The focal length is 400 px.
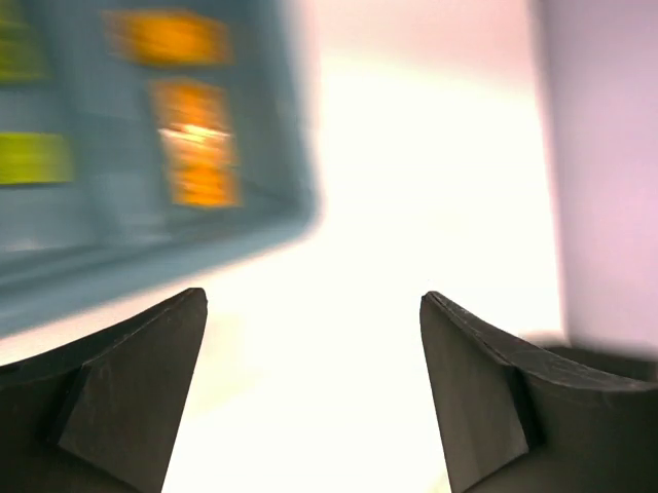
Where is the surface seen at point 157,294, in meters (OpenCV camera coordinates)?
(-0.138, 0.034, 0.331)

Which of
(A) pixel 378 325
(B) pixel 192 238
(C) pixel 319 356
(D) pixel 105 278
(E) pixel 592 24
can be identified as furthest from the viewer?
(E) pixel 592 24

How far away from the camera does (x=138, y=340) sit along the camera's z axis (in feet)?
0.319

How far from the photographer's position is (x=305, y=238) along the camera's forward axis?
1.374 feet

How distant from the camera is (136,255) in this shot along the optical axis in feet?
1.049

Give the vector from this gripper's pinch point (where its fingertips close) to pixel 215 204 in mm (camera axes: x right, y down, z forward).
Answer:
(-87, -58, 190)

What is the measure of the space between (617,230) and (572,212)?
0.262ft

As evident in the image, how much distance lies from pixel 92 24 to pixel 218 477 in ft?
1.276

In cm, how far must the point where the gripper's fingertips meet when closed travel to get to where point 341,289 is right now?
30.2

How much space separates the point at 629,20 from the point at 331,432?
0.742 meters

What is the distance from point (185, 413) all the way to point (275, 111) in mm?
268

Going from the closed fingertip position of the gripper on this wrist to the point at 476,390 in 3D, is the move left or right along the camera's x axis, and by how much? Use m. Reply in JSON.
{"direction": "right", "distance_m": 0.041}

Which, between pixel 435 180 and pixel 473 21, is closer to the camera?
pixel 435 180

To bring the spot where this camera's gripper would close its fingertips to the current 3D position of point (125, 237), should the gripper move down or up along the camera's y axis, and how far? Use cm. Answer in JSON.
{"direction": "up", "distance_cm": 2.9}

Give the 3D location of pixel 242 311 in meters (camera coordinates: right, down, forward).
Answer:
(-0.078, 0.055, 0.380)

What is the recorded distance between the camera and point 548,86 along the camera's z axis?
71.3 cm

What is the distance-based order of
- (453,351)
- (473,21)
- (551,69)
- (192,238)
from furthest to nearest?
(551,69) → (473,21) → (192,238) → (453,351)

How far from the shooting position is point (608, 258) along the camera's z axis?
2.395ft

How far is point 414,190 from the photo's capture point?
51.4 cm

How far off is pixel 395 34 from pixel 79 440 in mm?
526

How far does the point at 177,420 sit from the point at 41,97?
0.257m

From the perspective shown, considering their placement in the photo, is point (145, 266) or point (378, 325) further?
point (378, 325)

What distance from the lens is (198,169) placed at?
32.6cm

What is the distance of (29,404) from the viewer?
62 mm

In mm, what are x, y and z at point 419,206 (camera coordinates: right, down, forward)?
(123, -60, 521)

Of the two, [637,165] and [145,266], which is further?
[637,165]

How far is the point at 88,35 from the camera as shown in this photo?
28.3 centimetres
